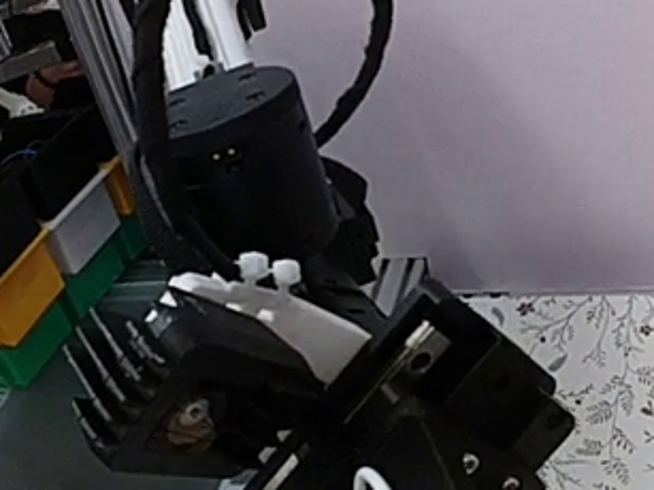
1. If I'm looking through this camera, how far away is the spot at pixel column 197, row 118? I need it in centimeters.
23.3
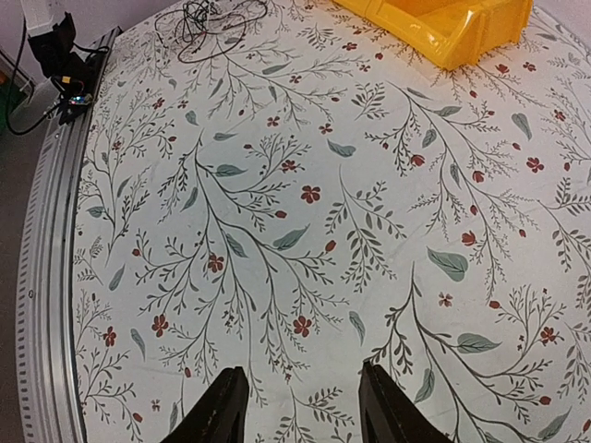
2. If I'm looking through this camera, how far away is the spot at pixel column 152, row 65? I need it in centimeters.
41.7
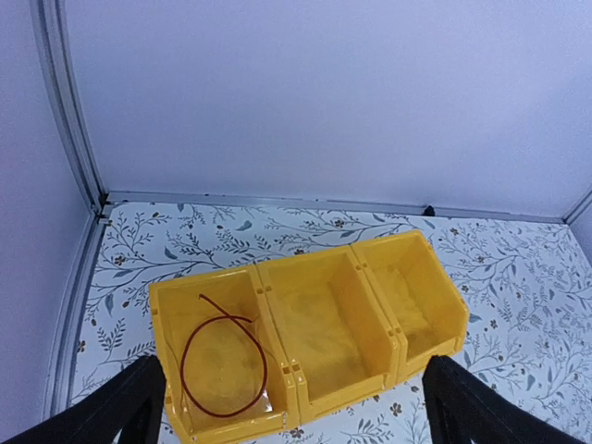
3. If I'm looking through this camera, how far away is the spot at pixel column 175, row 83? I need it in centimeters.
35.9
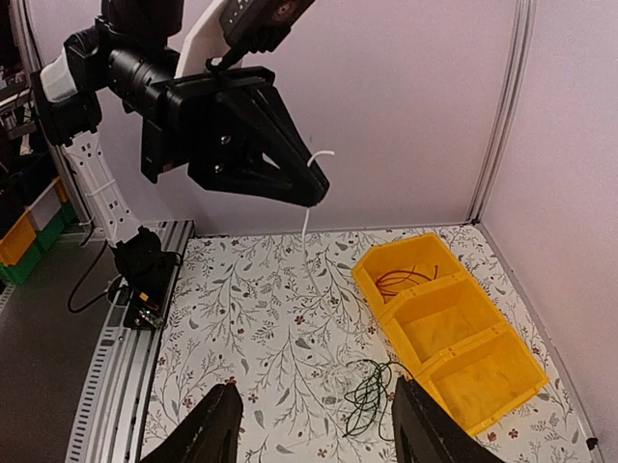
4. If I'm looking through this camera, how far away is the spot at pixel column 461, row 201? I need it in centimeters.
79.2
